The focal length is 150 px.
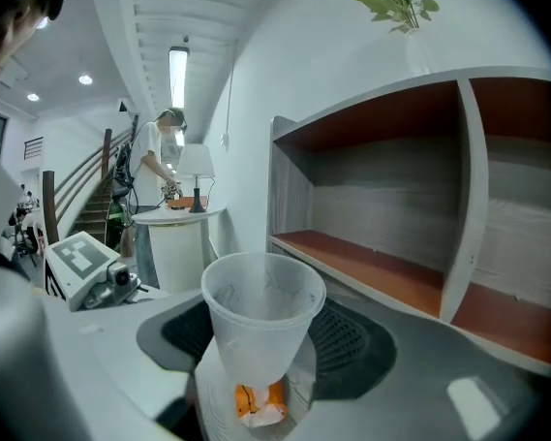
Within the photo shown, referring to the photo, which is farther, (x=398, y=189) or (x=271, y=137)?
(x=271, y=137)

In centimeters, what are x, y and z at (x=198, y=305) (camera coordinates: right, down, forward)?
(-3.9, 4.4, 6.2)

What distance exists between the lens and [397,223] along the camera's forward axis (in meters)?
0.211

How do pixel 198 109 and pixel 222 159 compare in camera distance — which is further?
pixel 198 109

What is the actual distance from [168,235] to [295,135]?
28.45 inches

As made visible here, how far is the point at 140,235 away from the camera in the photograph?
829 millimetres

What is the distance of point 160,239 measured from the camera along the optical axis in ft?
2.015

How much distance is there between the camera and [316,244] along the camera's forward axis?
0.886 feet

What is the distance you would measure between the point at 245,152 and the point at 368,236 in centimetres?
77.8

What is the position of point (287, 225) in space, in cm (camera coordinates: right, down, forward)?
(2.7, 1.1, 34.1)

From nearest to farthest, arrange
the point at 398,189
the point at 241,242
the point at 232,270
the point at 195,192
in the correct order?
1. the point at 232,270
2. the point at 398,189
3. the point at 195,192
4. the point at 241,242

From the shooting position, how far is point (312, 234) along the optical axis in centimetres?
34.4

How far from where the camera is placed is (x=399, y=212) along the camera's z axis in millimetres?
208

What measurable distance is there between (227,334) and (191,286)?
0.920 meters

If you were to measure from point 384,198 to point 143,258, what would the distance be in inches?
54.59

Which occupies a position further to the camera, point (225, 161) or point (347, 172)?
point (225, 161)

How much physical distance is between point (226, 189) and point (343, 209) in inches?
42.77

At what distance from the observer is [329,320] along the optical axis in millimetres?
68

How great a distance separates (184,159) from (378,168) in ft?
2.646

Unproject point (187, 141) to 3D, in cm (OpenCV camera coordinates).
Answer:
(-232.1, -212.3, 324.0)

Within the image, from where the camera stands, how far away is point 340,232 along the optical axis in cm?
31.2

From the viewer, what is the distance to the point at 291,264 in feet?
0.320

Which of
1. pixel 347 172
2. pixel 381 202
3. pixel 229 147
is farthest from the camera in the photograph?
pixel 229 147
